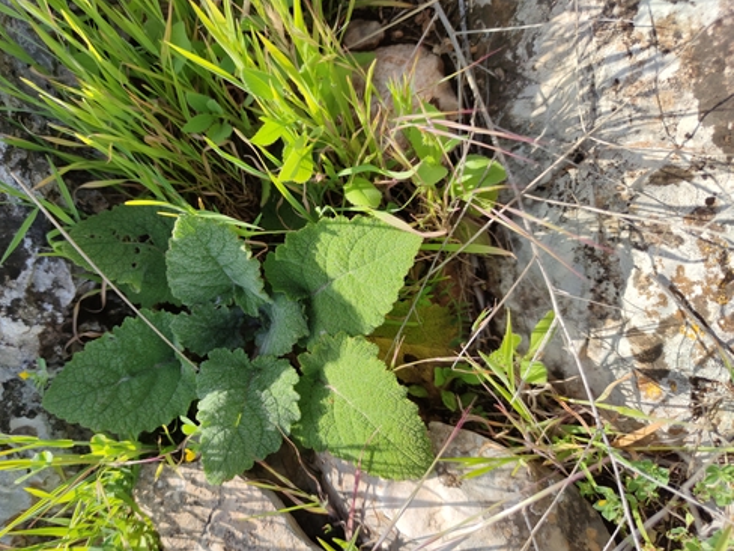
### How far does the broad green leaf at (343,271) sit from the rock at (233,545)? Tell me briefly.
approx 0.201 metres

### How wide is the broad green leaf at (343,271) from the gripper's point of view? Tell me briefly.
I'd say 0.074 metres.

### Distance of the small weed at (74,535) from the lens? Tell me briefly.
Looks like 0.506 metres.

